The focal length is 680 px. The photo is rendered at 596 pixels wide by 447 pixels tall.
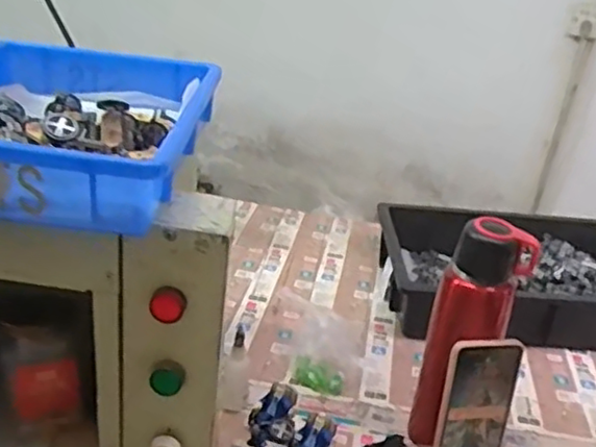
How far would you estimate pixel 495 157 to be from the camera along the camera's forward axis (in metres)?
2.146

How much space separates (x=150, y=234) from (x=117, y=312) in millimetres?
85

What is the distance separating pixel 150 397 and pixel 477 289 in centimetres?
33.1

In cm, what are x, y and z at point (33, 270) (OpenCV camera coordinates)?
(-21.4, 4.1, 56.3)

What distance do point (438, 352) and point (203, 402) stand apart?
0.839 feet

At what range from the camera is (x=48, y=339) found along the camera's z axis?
64.2 centimetres

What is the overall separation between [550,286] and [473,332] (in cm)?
40.2

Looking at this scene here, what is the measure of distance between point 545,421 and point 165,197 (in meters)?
0.544

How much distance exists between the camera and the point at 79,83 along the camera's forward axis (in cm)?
79.5

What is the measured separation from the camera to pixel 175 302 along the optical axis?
56.1cm

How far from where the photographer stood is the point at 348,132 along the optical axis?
2182mm

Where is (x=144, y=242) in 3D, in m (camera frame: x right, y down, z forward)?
(-0.120, 0.017, 0.545)

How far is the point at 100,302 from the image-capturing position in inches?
22.63

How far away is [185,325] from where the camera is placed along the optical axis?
0.570 m

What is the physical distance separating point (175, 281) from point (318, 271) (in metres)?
0.578

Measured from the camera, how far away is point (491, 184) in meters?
2.154

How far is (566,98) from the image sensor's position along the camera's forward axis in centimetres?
204.1

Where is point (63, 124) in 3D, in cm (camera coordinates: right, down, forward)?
(-18.7, -7.5, 57.0)
